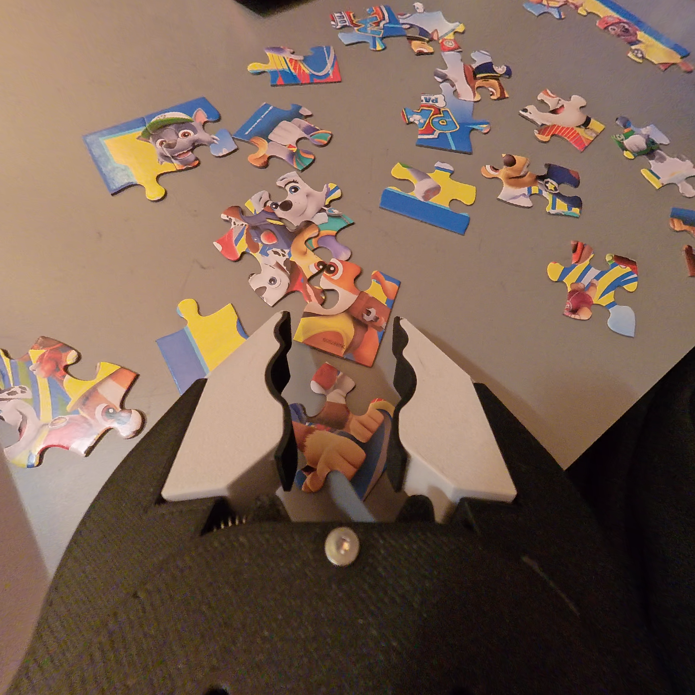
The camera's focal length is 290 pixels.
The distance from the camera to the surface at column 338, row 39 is 25 cm.
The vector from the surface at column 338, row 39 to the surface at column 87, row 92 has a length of 20 cm.
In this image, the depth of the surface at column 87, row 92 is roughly 21 cm.
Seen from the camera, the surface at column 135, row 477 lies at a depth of 6 cm.
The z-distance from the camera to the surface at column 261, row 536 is 5 cm.
